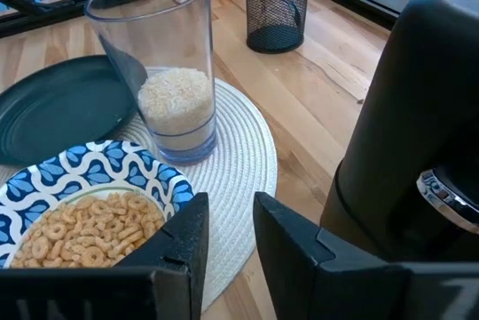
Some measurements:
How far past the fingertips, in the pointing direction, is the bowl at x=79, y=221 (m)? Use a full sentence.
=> Along the tool axis, the bowl at x=79, y=221 sits beyond the tool tip by 0.106 metres.
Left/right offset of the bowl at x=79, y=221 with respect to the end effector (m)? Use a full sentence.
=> The left/right displacement of the bowl at x=79, y=221 relative to the tool tip is 0.120 metres left.
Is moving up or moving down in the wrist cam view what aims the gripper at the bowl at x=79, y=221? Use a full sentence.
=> To point straight at the bowl at x=79, y=221, the robot's hand shifts in its camera picture down.
